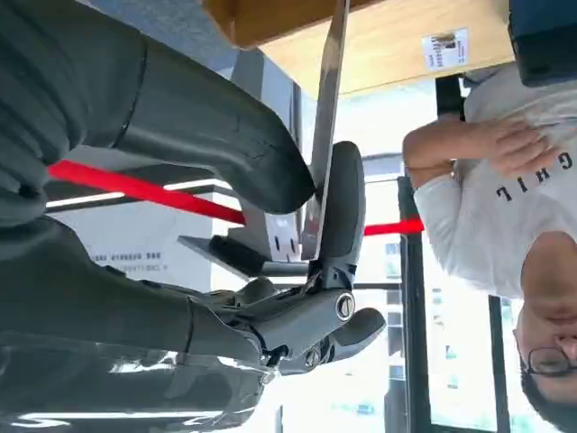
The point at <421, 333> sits three hundred two centimetres from the camera.
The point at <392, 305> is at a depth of three hundred twenty-seven centimetres.
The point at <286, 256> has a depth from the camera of one hundred twenty-nine centimetres.
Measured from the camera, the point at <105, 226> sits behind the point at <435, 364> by fifty centimetres.
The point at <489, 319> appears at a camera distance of two hundred eighty-eight centimetres.
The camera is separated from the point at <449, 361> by two hundred ninety-four centimetres.
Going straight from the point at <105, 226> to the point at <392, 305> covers two hundred fifty-six centimetres.
